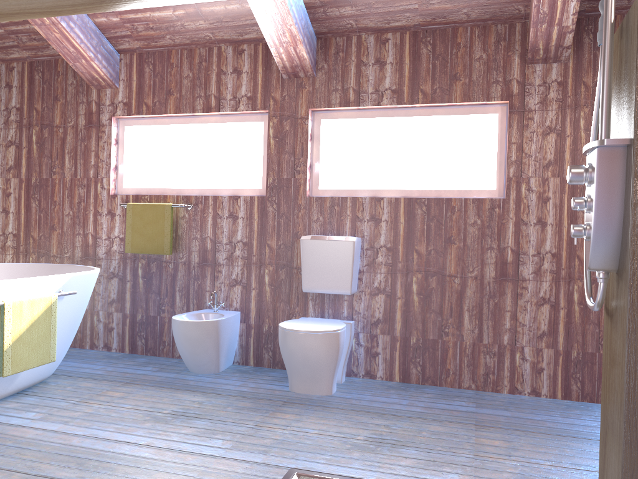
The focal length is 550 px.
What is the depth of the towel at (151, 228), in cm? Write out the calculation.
Endpoints: (148, 203), (148, 254)
True size ≈ 36.3 cm
Size in the image = 254 - 203 = 51 px
Depth = focal length * true size / size in the image = 550 * 36.3 / 51 = 391.5 cm
